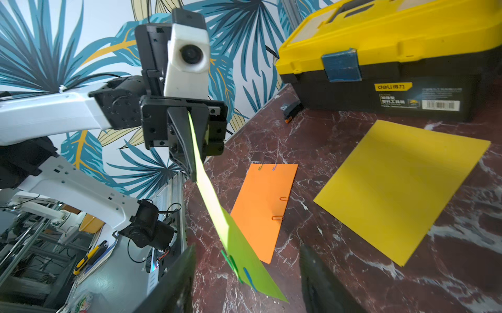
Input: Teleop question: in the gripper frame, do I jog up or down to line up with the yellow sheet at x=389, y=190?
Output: Shift down.
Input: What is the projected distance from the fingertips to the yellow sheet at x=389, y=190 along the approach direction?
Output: I'd say 6.6 in.
